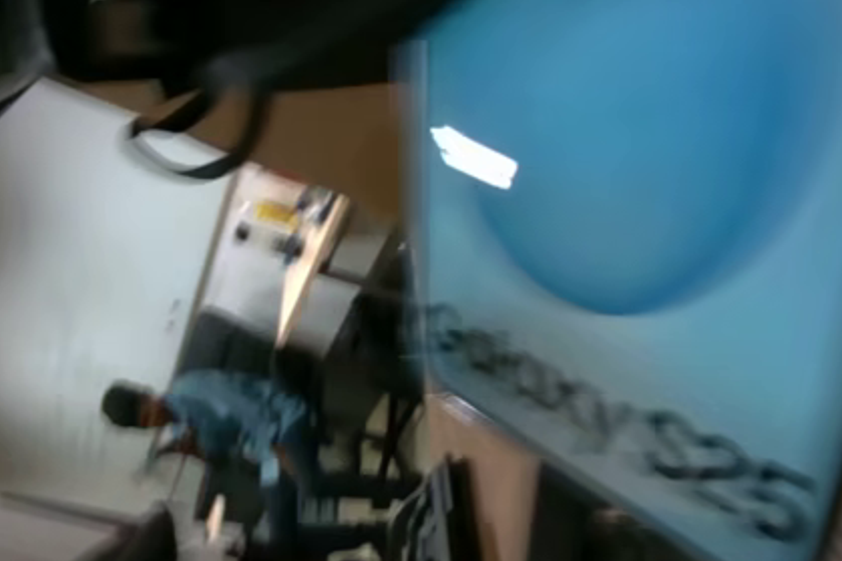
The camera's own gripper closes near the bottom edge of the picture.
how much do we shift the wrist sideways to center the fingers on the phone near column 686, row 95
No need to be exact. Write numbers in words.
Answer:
right by twenty-nine millimetres
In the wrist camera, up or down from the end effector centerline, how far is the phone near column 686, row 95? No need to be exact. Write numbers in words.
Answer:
up by sixty-three millimetres
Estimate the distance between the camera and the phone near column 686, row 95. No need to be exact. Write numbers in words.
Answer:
sixty-four millimetres
